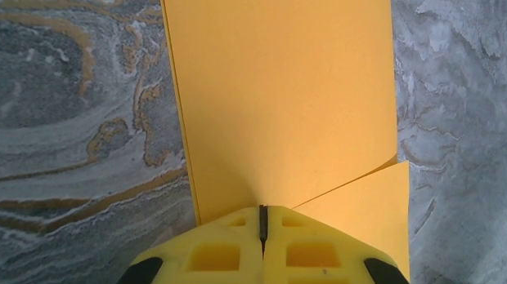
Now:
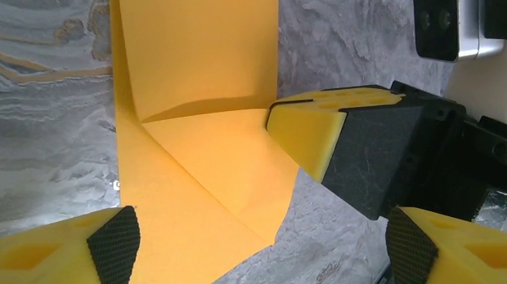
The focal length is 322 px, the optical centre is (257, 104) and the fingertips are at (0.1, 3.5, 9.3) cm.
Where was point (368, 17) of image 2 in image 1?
[496, 1]
